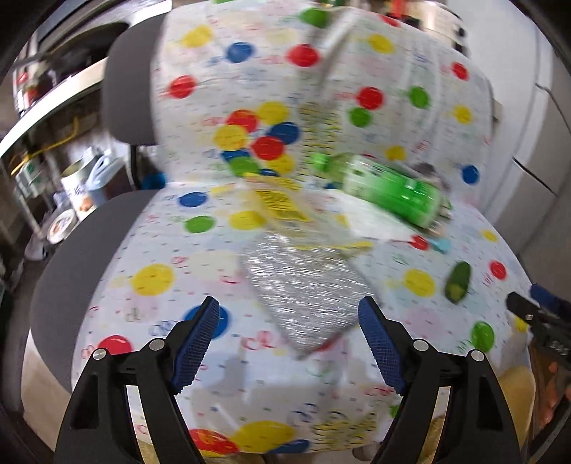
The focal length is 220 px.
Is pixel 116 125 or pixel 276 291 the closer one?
pixel 276 291

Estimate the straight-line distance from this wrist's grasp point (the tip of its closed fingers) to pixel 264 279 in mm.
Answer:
62

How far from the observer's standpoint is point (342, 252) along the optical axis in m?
0.23

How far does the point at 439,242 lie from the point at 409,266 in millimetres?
90

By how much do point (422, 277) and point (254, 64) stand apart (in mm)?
363

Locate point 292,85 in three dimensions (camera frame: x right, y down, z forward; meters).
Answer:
(0.006, -0.223, 0.253)

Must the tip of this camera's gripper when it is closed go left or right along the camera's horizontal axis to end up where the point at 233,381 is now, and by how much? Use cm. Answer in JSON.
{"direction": "left", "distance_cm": 4.2}

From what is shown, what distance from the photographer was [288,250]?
21.1cm

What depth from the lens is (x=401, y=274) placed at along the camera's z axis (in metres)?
0.22

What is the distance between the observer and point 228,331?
0.563ft

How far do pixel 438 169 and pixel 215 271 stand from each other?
44.6 centimetres

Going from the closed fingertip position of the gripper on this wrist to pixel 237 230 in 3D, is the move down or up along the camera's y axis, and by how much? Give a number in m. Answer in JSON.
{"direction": "up", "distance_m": 0.051}

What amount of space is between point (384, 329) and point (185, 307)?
0.573 feet

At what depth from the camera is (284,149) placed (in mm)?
328

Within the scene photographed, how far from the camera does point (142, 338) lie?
0.16 metres

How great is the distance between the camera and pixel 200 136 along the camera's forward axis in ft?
1.00

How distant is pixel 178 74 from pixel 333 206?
0.33m

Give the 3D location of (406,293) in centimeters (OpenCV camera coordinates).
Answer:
(12.6, 5.4, 20.5)

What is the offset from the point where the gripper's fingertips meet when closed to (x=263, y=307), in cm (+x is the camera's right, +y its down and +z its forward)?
(-2.1, 2.2, 5.8)

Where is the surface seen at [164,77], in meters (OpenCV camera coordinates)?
(-0.196, -0.263, 0.232)

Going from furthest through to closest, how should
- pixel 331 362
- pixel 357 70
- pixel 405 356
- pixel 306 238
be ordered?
pixel 357 70, pixel 306 238, pixel 331 362, pixel 405 356

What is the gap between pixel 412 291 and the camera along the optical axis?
209 mm

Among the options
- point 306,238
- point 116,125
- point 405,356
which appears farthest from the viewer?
point 116,125

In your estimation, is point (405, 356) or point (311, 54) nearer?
point (405, 356)

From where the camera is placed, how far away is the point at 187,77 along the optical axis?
0.24m

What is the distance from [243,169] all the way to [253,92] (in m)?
0.13

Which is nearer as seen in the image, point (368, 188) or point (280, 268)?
point (280, 268)
